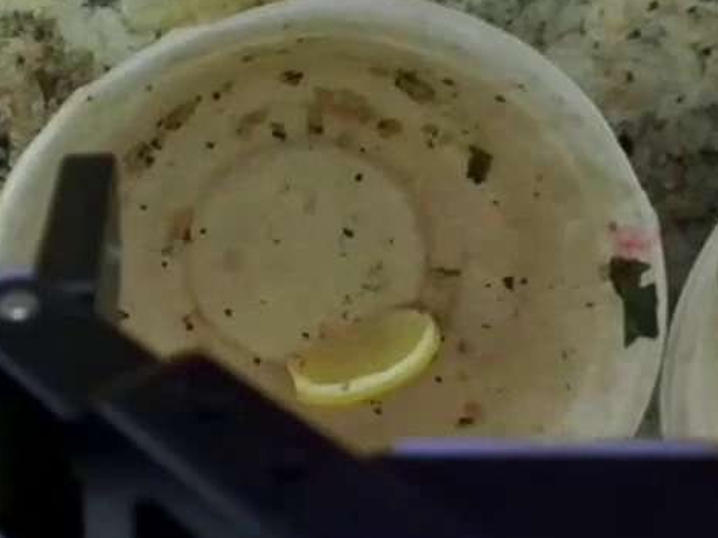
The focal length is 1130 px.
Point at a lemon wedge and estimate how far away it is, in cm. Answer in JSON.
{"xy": [365, 360], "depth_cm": 38.8}
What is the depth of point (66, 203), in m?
0.141
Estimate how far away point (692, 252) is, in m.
0.395
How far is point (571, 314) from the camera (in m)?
0.362
